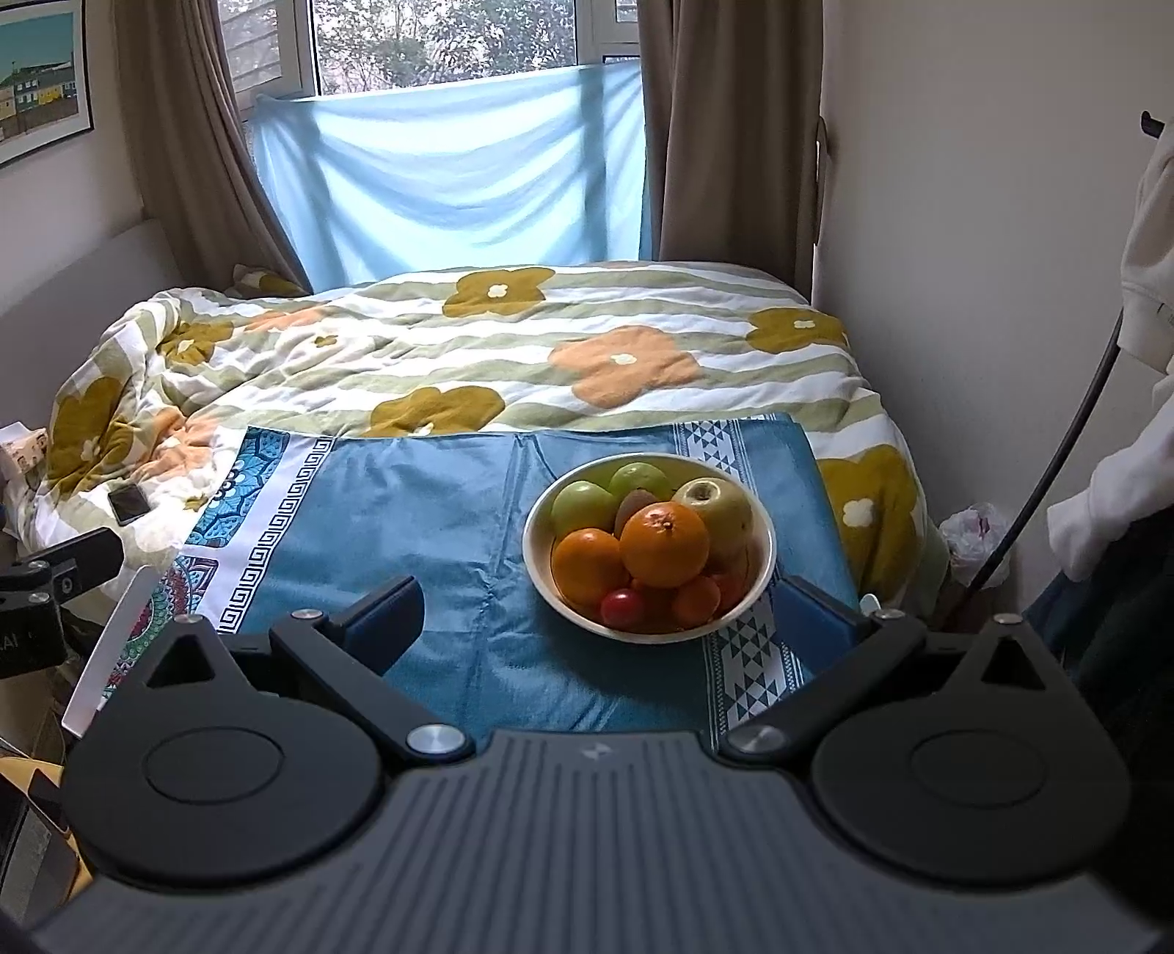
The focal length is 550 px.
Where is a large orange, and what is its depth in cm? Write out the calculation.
Position in the image: (666, 538)
Opposite edges: (626, 567), (704, 523)
Size in the image = √((704 − 626)² + (567 − 523)²) = 90 px
Actual size ≈ 6.2 cm
Depth = focal length × actual size / size in the image = 550 × 6.2 / 90 = 37.9 cm
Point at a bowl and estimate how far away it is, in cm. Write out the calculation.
Position in the image: (544, 577)
Opposite edges: (523, 548), (776, 548)
Size in the image = 776 − 523 = 253 px
Actual size ≈ 20.3 cm
Depth = focal length × actual size / size in the image = 550 × 20.3 / 253 = 44.1 cm
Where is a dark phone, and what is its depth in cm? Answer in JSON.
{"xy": [128, 501], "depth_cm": 80.2}
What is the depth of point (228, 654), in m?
0.07
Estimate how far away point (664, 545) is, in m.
0.36
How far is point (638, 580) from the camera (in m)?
0.38
